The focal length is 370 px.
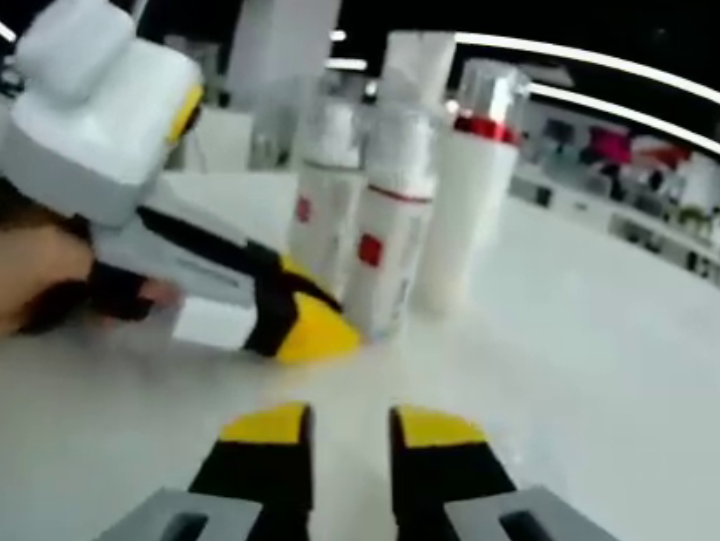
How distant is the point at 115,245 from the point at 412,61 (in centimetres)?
22.8

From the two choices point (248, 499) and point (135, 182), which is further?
point (135, 182)

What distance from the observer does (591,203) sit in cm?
191.6

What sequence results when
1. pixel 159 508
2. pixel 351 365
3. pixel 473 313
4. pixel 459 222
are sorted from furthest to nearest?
pixel 473 313 → pixel 459 222 → pixel 351 365 → pixel 159 508

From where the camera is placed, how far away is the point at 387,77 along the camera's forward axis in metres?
0.25

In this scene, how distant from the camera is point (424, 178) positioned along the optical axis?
173 mm

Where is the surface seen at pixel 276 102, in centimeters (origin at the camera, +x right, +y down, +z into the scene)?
(-84.9, -169.5, 341.4)

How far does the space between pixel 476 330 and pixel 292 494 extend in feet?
0.64

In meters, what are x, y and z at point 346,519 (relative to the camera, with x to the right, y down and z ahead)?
(-0.004, 0.084, 0.104)

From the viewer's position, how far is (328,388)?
0.543 ft

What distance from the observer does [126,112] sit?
9.6 cm

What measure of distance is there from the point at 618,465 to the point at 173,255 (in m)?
0.23

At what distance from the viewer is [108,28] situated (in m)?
0.08

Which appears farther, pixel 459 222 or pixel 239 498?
pixel 459 222

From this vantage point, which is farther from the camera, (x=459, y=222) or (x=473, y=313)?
(x=473, y=313)

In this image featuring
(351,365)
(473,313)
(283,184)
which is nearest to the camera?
(351,365)

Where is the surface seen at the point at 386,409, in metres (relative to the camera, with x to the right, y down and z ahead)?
(0.012, 0.063, 0.159)

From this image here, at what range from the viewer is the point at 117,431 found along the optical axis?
0.359 feet

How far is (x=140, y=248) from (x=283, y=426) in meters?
0.08

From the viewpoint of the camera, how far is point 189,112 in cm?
12.1

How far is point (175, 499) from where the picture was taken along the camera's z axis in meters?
0.06

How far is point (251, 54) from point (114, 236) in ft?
13.55

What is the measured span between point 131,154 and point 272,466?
10.2 centimetres
